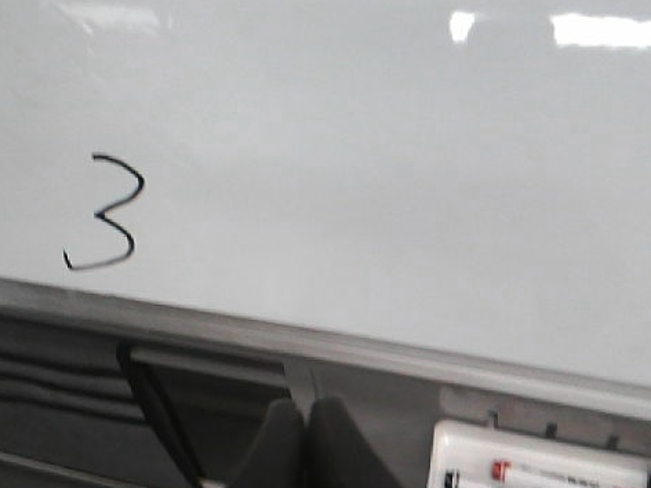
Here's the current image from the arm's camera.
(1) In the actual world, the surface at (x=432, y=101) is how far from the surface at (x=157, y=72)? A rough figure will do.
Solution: Around 15 cm
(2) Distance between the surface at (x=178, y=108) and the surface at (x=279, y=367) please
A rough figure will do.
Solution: Around 22 cm
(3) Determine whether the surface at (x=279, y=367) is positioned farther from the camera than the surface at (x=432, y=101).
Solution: Yes
